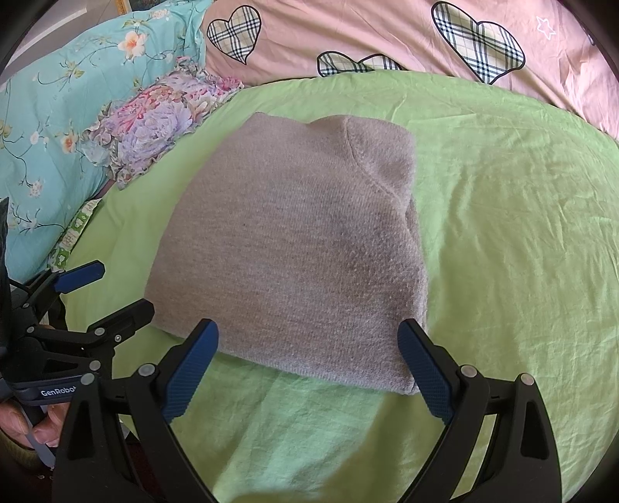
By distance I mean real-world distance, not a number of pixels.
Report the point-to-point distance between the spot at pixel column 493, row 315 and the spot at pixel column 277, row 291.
~15.4 centimeters
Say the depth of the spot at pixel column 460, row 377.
~6.4 centimeters
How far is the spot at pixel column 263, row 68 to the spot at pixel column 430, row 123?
~45.5 centimeters
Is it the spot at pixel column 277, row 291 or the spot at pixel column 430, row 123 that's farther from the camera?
The spot at pixel column 430, row 123
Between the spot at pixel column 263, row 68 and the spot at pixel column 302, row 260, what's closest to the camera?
The spot at pixel column 302, row 260
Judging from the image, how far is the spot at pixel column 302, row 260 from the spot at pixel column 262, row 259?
~2.7 centimeters
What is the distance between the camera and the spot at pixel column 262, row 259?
~15.8 centimeters
